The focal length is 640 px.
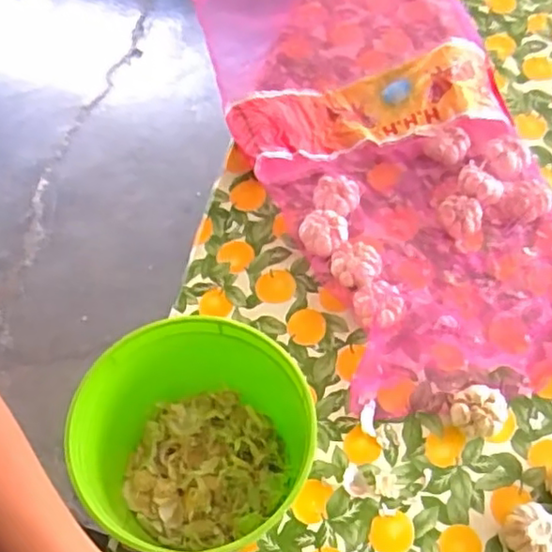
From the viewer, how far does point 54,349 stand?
1.512m

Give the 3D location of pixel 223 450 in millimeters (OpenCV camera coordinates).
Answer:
(-54, 183, 647)

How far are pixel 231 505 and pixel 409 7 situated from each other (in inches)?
32.65

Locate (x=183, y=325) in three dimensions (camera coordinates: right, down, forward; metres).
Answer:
(-0.088, 0.050, 0.613)

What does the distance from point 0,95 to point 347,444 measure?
162.4cm

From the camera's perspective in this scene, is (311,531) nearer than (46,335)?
Yes

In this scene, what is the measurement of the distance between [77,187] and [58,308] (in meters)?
0.359

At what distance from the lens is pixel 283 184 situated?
2.834 ft

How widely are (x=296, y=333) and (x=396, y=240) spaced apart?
0.578 feet

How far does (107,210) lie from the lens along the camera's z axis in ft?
5.574

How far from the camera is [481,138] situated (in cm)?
88.8

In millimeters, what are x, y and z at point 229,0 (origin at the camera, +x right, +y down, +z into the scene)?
(-73, -419, 1081)

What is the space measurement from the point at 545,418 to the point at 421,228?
27.3cm

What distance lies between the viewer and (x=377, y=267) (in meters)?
0.776

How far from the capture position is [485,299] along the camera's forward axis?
0.774 m

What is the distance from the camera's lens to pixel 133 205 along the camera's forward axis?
5.602ft

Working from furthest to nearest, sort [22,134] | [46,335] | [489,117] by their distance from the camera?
[22,134] > [46,335] > [489,117]

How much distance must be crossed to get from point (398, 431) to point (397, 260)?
8.68 inches

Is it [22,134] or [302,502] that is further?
[22,134]

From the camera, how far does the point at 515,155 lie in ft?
2.926

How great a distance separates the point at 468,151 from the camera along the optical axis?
2.876ft

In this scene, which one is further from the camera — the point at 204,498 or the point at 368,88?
the point at 368,88

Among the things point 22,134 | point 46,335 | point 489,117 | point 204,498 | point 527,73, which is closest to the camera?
point 204,498
